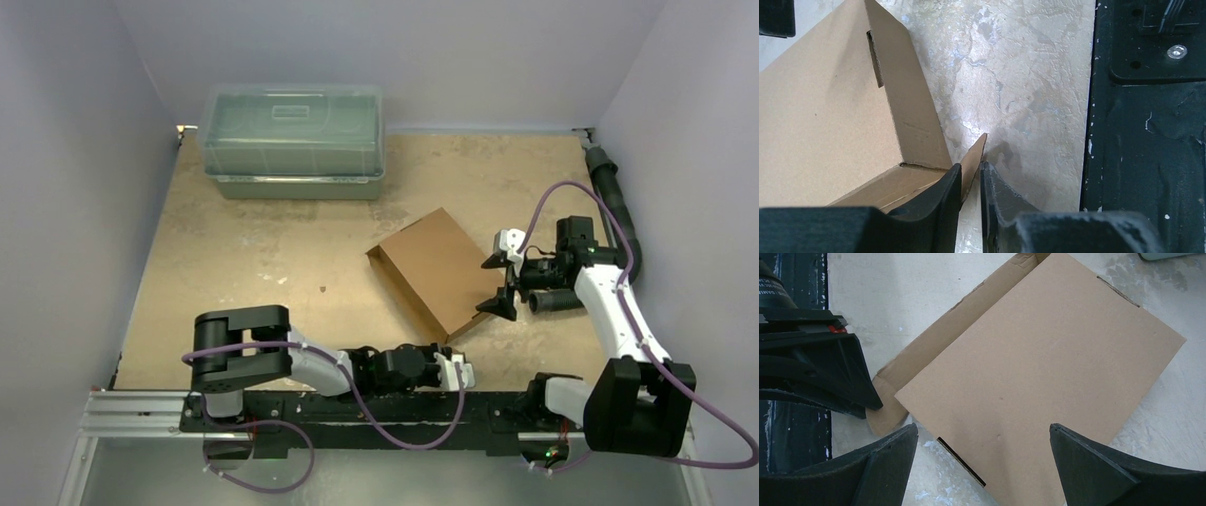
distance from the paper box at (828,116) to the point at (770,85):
0.110 m
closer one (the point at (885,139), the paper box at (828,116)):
the point at (885,139)
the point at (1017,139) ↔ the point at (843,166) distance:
0.126 m
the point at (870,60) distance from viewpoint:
0.173 m
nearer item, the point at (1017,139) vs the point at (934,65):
the point at (1017,139)
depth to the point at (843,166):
0.155 m
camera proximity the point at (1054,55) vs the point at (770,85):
the point at (1054,55)
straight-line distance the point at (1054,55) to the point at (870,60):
0.145 m
